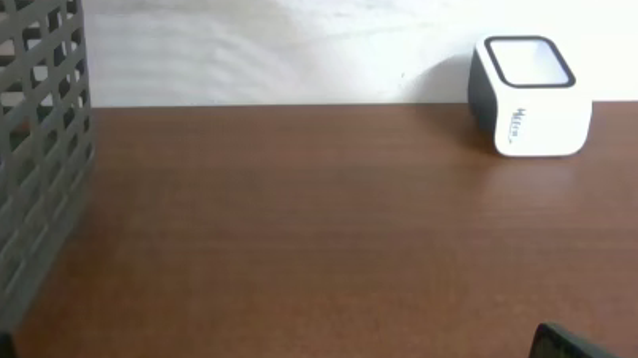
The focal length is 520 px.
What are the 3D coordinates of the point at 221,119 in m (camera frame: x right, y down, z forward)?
(-0.114, -0.069, 0.590)

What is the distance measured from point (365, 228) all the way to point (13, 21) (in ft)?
0.93

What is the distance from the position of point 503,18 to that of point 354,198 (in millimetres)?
305

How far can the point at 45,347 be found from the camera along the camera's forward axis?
0.990 feet

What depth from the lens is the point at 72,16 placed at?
0.34 m

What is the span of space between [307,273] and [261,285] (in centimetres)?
3.4

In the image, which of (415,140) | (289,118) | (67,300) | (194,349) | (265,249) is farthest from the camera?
(289,118)

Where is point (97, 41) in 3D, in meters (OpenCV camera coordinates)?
(-0.261, -0.162, 0.586)

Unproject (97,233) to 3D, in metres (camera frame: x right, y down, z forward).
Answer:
(-0.178, 0.044, 0.400)

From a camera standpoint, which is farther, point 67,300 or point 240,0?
point 240,0

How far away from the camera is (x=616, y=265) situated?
388 mm

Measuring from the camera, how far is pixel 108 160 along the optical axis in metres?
0.50

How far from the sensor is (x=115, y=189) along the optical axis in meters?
0.46

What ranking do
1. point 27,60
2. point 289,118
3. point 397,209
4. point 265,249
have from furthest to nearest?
point 289,118 → point 397,209 → point 265,249 → point 27,60

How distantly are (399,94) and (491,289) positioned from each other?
0.33 m

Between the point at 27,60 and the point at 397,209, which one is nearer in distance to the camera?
the point at 27,60

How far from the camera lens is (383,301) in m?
0.35

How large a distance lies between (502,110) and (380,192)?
149 mm

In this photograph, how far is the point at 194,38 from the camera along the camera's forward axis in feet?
1.94

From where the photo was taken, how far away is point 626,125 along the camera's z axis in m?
0.60

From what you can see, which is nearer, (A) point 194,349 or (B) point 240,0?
(A) point 194,349

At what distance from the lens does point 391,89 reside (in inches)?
25.10

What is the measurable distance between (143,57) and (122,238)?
0.939ft
